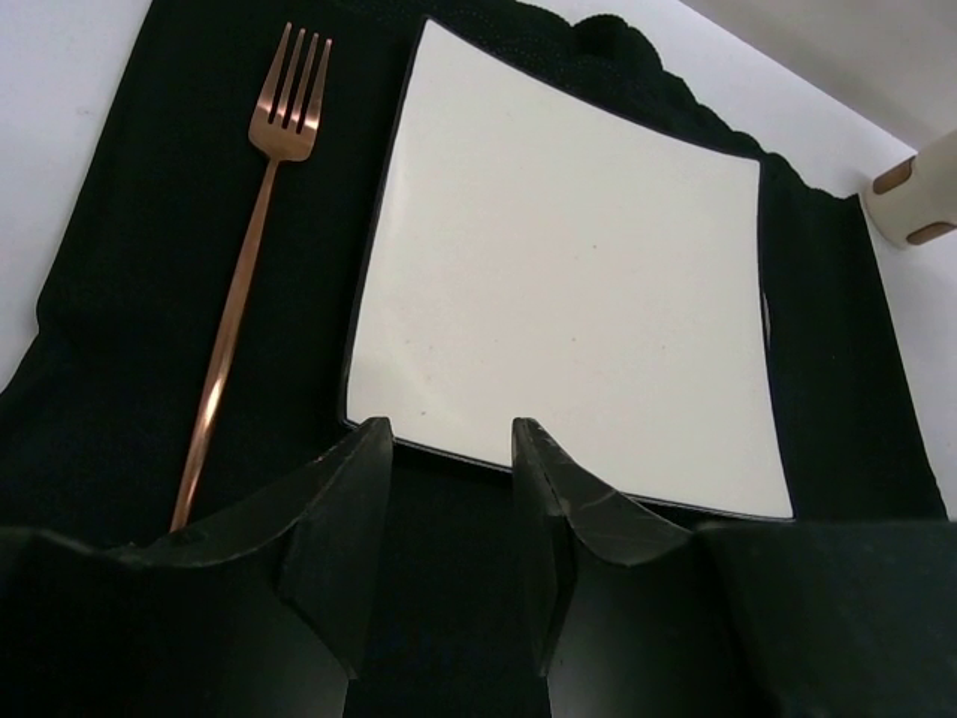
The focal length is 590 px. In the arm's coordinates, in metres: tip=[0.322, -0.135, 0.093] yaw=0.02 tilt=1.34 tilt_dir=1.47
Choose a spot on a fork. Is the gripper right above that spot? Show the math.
Fork: at (280, 130)
Where the gripper would land: (380, 485)
Error right in the image ≈ -0.053 m
Error up in the image ≈ 0.142 m
Image right, in the arm's axes = (cos(yaw), sin(yaw)) = (cos(0.02), sin(0.02)) = (1.000, 0.020)
Image up, in the arm's axes = (-sin(yaw), cos(yaw)) = (-0.020, 1.000)
Move = error right * image right + error up * image up = -0.053 * (1.000, 0.020) + 0.142 * (-0.020, 1.000) = (-0.056, 0.141) m
New position = tip + move = (0.322, -0.135) + (-0.056, 0.141) = (0.266, 0.006) m
Length of the move = sqrt((-0.056)^2 + 0.141^2) = 0.152 m
Lined up (within 0.02 m)? 0.152 >= 0.02, so no
